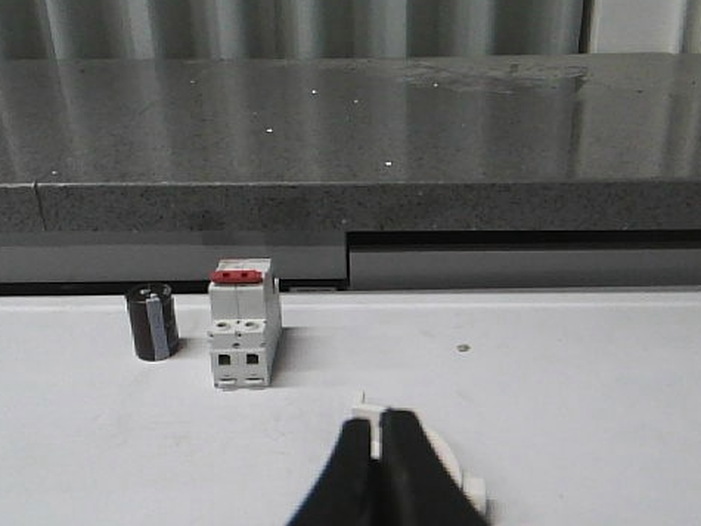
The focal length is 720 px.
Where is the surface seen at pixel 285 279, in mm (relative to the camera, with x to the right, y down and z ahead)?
(-53, 14, 590)

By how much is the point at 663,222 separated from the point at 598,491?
0.24 meters

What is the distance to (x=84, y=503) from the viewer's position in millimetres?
381

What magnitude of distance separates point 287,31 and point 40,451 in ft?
2.65

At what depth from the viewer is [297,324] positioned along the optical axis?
54.3 cm

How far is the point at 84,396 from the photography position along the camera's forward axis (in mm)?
467

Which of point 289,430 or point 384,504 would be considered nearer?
point 384,504

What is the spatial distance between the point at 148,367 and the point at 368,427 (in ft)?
1.35

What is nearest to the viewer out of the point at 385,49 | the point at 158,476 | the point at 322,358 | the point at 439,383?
the point at 158,476

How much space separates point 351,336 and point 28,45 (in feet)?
2.81

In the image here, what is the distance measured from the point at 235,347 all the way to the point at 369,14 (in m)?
0.75

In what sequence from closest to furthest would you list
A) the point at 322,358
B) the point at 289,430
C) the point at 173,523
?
1. the point at 173,523
2. the point at 289,430
3. the point at 322,358

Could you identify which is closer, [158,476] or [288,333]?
[158,476]

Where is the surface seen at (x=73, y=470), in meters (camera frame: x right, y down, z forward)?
(-0.152, 0.113, 0.404)

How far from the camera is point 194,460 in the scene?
408mm

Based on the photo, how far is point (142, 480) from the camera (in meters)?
0.40

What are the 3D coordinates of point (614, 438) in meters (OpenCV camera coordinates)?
(0.150, 0.100, 0.410)

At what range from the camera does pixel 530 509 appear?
0.36 metres

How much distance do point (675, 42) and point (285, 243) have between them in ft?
2.37

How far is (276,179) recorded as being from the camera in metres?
0.55

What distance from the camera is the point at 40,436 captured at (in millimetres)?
433

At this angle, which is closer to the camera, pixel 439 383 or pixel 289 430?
pixel 289 430

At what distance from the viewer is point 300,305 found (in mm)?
570
